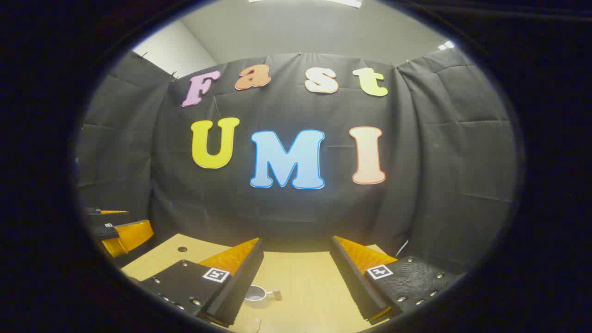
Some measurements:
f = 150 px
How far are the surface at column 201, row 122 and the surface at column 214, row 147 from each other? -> As the crow flies, the surface at column 201, row 122 to the surface at column 214, row 147 is 197 mm.
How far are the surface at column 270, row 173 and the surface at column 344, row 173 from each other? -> As the crow flies, the surface at column 270, row 173 to the surface at column 344, row 173 is 330 mm.
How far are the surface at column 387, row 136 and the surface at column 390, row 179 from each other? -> As the crow flies, the surface at column 387, row 136 to the surface at column 390, row 179 is 237 mm.
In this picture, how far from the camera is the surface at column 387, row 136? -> The surface at column 387, row 136 has a depth from the camera of 619 mm.
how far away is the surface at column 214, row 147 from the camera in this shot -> The estimated depth of the surface at column 214, row 147 from the camera is 677 mm.
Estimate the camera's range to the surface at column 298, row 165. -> In camera coordinates, the surface at column 298, row 165 has a depth of 636 mm.
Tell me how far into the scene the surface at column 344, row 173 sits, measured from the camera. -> Measured from the camera, the surface at column 344, row 173 is 633 mm away.
